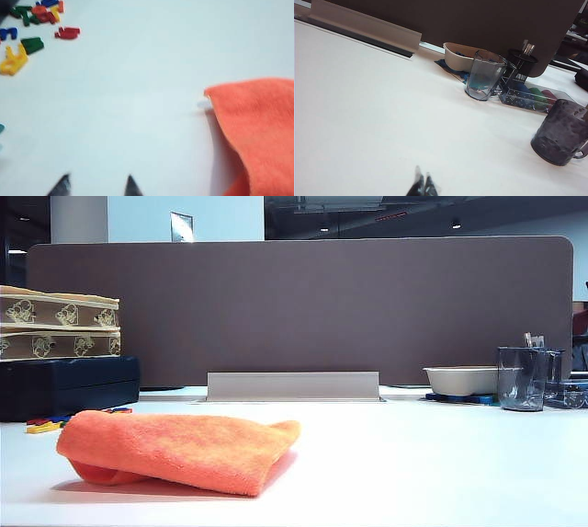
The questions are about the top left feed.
how far do I still have to push forward to be even with the letter magnets at x=32, y=45
Report lengths in inches. Roughly is fine. Number only.
Answer:
11
Forward distance along the approach axis, fingertips to the orange cloth at x=287, y=151? Report lengths in inches. Roughly is fine. Number only.
Answer:
4
Hey, is the hand aimed at the orange cloth at x=287, y=151 to within about 2 inches?
Answer:
nope
